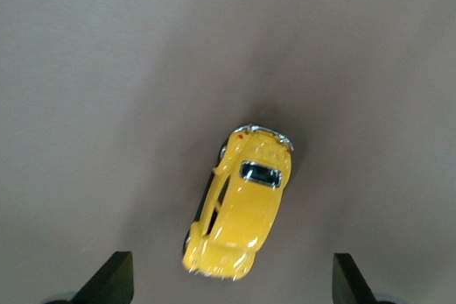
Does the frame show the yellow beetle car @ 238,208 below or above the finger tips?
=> The yellow beetle car @ 238,208 appears above the finger tips in the frame.
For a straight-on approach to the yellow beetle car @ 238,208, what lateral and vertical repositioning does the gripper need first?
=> The in-plane displacement between the gripper axis and the yellow beetle car @ 238,208 amounts to 0.000 metres to the right and 0.014 metres up.
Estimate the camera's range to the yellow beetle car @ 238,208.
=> In camera coordinates, the yellow beetle car @ 238,208 has a depth of 0.200 metres.
